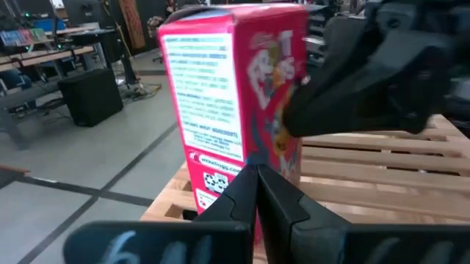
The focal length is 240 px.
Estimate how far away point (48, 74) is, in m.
3.21
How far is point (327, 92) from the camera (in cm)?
13.0
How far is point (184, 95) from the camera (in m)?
0.11
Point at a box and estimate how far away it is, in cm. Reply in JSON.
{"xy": [232, 46], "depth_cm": 8.9}
